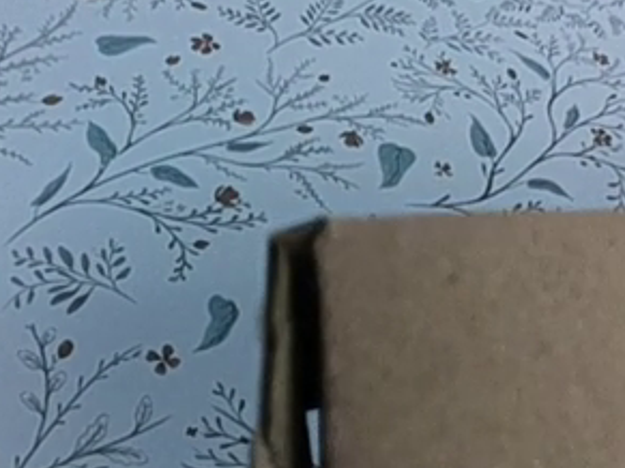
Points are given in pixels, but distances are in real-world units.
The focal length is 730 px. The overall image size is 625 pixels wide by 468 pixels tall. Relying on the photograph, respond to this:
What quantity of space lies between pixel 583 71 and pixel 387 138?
0.178 metres

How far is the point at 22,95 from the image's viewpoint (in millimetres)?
345

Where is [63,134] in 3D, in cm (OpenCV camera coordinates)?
(-11.9, -4.9, 33.5)

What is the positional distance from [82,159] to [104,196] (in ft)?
0.081

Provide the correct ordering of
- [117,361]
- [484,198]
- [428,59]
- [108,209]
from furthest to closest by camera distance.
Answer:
[428,59] > [484,198] > [108,209] > [117,361]

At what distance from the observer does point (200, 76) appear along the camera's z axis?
1.242 feet

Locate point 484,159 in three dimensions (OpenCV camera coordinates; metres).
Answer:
(0.092, -0.041, 0.387)

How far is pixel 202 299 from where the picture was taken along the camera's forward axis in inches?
11.71

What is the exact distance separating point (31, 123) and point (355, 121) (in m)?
0.165

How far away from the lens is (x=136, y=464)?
0.249 meters

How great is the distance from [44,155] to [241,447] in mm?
165

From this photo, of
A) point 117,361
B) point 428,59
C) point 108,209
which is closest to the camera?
point 117,361

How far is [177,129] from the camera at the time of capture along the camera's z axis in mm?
352

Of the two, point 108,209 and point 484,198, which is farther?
point 484,198

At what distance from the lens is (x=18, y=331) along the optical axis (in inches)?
10.63

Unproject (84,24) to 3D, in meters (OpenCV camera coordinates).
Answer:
(-0.127, -0.118, 0.387)

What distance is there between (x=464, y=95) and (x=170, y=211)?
19.4cm

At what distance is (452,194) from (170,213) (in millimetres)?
140

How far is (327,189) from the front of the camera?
1.142ft

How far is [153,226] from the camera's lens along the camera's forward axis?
12.37 inches

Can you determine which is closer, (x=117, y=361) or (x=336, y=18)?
(x=117, y=361)

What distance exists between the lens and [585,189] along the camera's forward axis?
393 mm
